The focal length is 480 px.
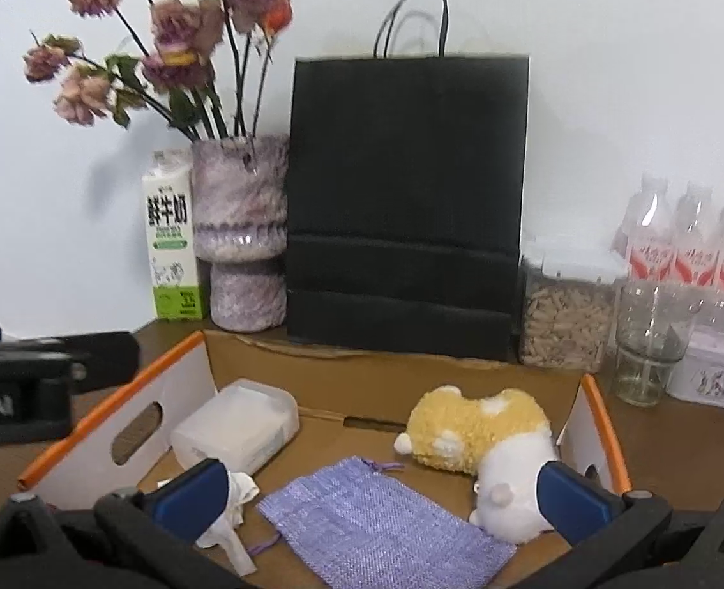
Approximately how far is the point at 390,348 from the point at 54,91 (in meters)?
0.812

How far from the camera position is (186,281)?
2.048 feet

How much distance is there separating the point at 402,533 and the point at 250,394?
163 mm

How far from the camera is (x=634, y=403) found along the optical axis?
0.419 m

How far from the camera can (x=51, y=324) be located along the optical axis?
2.968ft

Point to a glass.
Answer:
[644,343]

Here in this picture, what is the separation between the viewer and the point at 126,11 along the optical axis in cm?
63.1

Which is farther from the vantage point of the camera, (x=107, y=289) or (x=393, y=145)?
(x=107, y=289)

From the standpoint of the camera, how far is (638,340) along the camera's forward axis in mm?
437

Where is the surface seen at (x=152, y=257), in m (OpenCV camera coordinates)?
(-0.290, -0.057, 0.617)

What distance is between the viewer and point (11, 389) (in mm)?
81

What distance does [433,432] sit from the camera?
0.320m

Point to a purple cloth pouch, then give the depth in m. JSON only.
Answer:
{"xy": [384, 529], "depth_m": 0.271}

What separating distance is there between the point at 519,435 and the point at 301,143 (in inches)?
14.76

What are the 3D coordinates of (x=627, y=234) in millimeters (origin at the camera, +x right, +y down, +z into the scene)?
(305, -77, 488)

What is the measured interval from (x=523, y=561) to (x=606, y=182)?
45.1cm

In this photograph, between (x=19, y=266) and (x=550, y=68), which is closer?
(x=550, y=68)

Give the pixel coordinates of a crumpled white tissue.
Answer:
(237, 503)

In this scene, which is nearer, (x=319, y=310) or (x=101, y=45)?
(x=319, y=310)

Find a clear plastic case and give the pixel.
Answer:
(237,424)

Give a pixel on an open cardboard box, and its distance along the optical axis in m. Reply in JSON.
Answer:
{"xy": [597, 409], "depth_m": 0.288}

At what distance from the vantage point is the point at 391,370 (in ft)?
1.232
